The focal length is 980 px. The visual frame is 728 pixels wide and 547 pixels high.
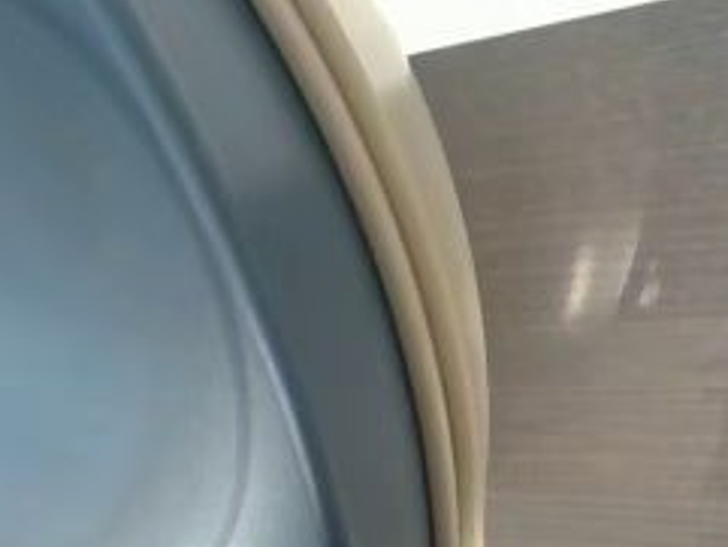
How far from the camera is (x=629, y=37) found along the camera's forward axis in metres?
0.130

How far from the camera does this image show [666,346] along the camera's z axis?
0.474 feet

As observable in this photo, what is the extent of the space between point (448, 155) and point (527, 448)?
0.050 meters

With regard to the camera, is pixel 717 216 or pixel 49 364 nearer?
pixel 717 216

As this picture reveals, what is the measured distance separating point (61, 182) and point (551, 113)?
7.2 centimetres

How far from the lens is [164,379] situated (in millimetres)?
152

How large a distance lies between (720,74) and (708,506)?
6.5cm

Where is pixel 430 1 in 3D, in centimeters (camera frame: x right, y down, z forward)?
(0.8, -3.6, 13.6)

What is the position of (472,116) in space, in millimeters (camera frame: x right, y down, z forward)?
(15, -22, 142)

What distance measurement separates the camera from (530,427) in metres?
0.158

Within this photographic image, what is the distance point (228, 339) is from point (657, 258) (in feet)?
0.202

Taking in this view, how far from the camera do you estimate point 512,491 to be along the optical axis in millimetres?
165

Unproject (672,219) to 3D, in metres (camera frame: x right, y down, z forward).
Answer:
(0.041, -0.007, 0.137)

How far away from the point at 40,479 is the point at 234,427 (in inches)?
1.69

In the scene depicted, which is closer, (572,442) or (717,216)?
(717,216)

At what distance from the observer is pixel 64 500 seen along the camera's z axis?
165 mm

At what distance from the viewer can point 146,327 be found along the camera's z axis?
0.494ft

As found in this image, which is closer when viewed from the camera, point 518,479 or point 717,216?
point 717,216

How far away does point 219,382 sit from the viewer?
14.8 centimetres

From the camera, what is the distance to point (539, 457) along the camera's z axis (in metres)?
0.160

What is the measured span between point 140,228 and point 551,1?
6.5 centimetres
